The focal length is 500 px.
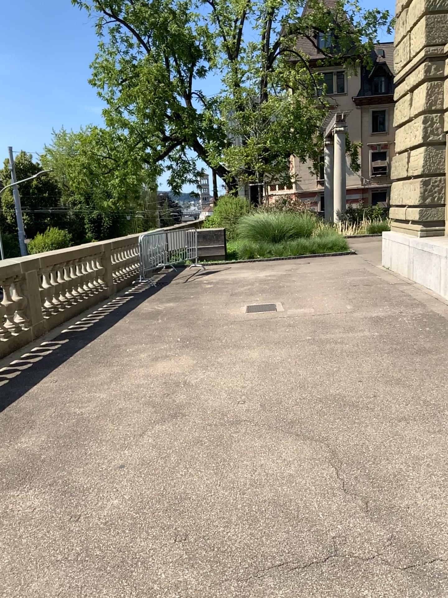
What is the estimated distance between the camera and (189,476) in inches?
115

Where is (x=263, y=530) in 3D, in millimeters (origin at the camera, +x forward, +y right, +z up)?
(2369, 193, -1129)

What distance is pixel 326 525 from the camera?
2361 millimetres

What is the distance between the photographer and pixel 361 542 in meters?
2.23

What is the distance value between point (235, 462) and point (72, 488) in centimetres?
97

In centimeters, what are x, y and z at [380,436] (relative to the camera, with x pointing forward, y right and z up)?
(314, 99, -91)

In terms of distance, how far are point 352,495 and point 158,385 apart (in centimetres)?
226

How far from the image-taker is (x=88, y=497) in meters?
2.80

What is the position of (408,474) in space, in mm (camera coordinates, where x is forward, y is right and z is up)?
(2711, 1008, -988)

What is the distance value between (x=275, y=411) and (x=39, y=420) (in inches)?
72.8

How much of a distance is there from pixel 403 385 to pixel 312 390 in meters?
0.70

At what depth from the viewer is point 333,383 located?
4.12 meters

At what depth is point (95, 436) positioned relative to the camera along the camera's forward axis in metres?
3.54

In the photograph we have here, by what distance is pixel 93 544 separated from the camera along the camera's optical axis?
239 centimetres

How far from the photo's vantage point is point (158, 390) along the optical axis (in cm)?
434

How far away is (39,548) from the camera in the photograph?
7.82 feet
